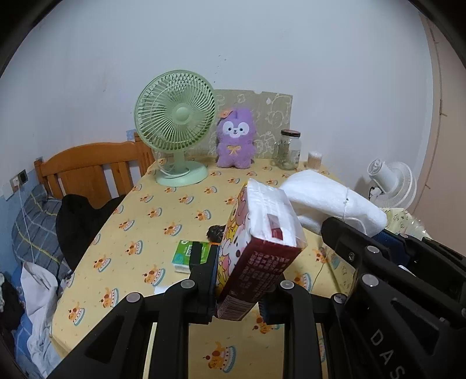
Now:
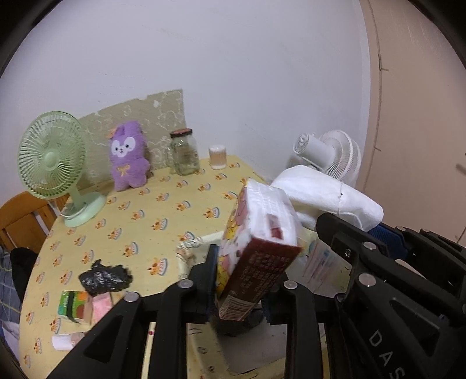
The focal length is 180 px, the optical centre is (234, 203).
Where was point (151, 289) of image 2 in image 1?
hidden
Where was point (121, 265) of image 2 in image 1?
hidden
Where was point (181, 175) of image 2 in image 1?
[282, 169]
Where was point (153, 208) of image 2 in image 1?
hidden
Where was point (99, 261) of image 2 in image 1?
hidden
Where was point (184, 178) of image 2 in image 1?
[286, 172]
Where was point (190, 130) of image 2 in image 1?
[298, 133]
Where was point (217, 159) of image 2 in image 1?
[313, 164]
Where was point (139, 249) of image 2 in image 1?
hidden
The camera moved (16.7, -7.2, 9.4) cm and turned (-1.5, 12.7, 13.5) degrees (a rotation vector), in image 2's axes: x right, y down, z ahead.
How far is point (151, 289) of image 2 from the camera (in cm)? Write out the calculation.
Same point in image 1: hidden, so can't triangulate
Estimated depth ~ 23.3 cm
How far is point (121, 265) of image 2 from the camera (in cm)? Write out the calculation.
Same point in image 1: hidden, so can't triangulate
Estimated depth ~ 23.9 cm
